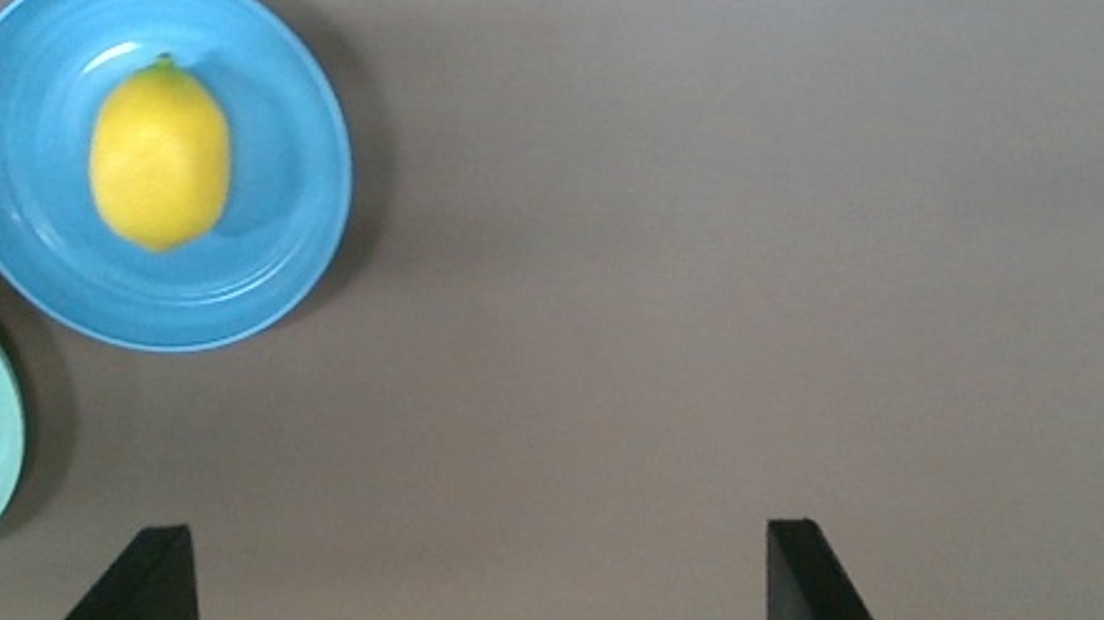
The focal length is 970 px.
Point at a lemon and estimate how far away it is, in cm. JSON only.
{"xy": [156, 156], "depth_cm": 44.0}
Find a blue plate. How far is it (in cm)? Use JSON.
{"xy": [282, 227], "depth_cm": 49.9}
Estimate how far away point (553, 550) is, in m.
0.55
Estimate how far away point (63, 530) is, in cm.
55.8
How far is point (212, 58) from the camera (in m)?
0.48
